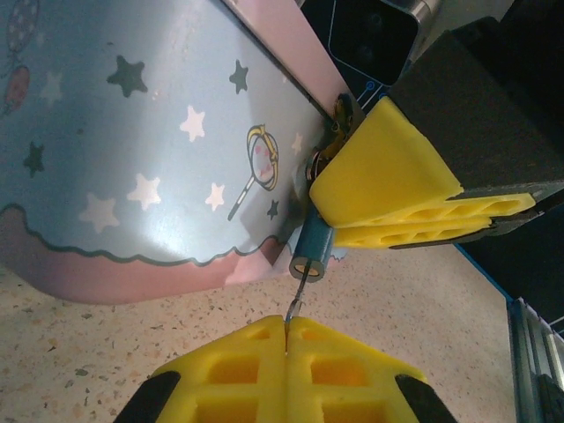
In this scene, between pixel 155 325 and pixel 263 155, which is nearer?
pixel 263 155

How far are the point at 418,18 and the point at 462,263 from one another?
502mm

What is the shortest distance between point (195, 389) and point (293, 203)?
0.061 m

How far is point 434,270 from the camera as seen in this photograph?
464mm

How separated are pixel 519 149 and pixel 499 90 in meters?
0.017

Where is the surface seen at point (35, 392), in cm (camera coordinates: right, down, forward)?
(-9.6, 7.1, 13.2)

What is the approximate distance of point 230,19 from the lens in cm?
6.5

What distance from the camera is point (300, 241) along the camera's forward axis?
102 millimetres

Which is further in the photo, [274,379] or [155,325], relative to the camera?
[155,325]

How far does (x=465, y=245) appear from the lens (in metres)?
0.651

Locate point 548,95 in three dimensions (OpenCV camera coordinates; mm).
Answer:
(71, -31, 91)

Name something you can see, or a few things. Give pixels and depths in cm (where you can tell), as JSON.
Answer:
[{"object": "star-printed tin", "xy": [133, 175], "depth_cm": 5.7}, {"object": "padlock", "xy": [313, 248], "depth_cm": 9.9}, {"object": "thin key", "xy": [298, 294]}]

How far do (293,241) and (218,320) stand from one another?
4.46 inches

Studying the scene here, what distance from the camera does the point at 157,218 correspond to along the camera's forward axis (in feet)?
0.206

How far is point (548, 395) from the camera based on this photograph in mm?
387

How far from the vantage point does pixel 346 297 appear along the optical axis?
0.300 m

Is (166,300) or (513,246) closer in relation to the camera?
(166,300)

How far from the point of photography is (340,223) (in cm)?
10.0
